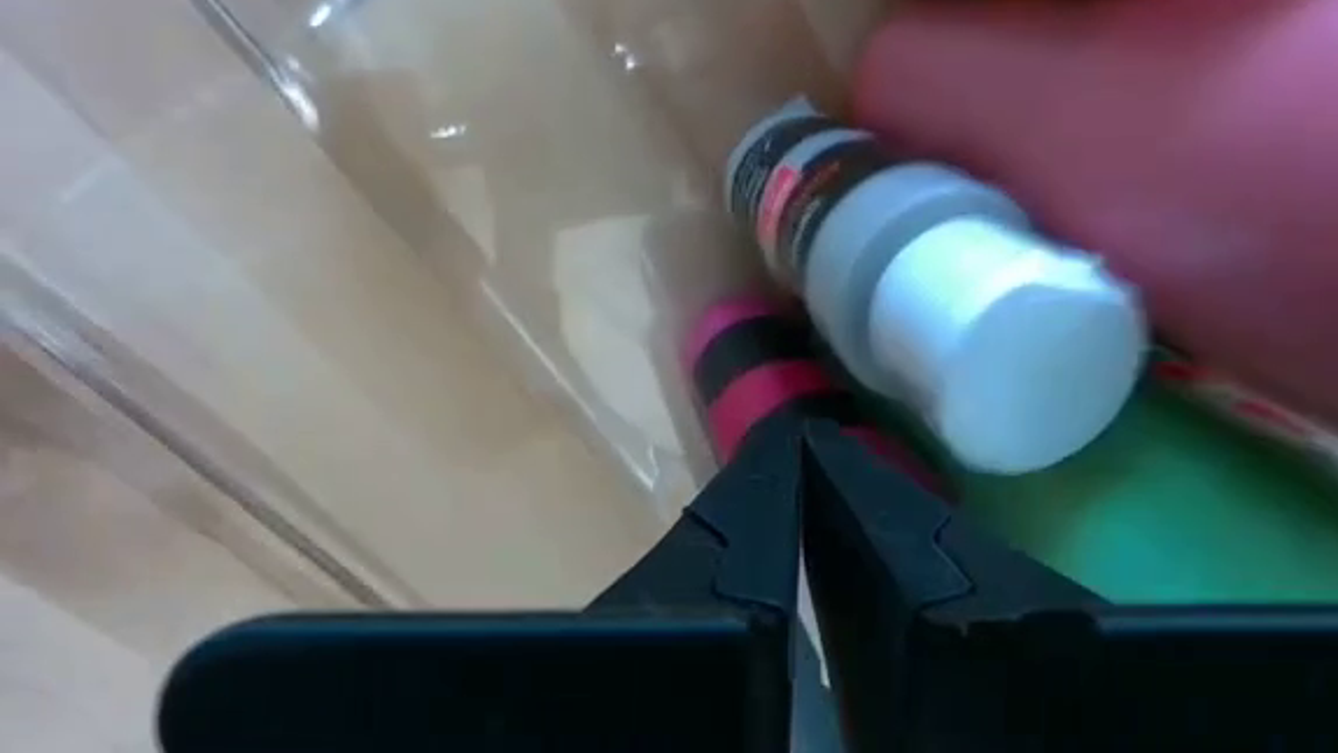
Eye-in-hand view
### If y counts upward from the bottom of the image, does min(y of the white cap at x=1008, y=325, y of the pink bottle at x=1224, y=122) equal the y of the white cap at x=1008, y=325?
Yes.

### With only leftward moves allowed in the camera's view, which of the white cap at x=1008, y=325 or the pink bottle at x=1224, y=122 should be moved to close the gap between them?
The pink bottle.

